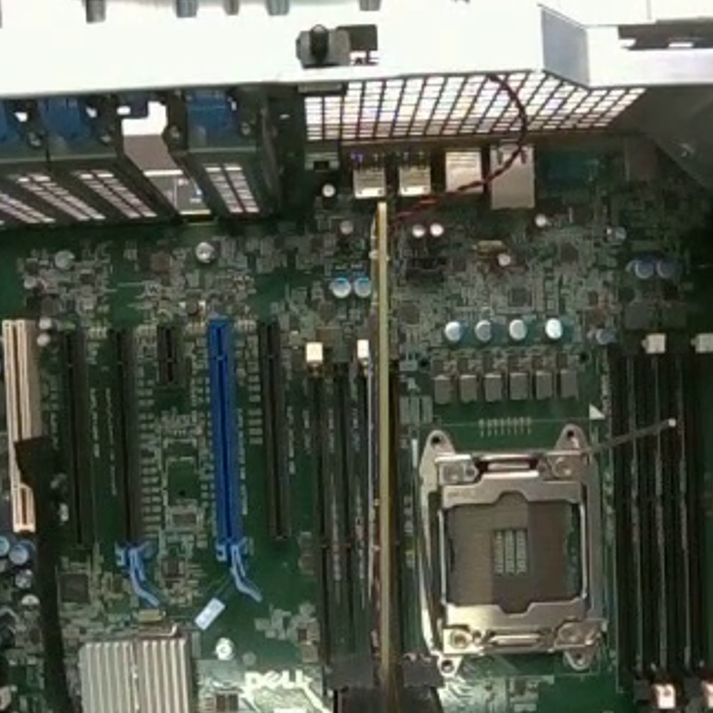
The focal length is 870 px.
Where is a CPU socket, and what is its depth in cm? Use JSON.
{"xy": [513, 541], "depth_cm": 36.3}
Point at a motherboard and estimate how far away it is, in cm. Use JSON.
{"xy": [168, 427], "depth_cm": 36.4}
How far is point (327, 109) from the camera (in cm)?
28.5
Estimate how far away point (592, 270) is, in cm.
36.3
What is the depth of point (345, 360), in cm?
34.4
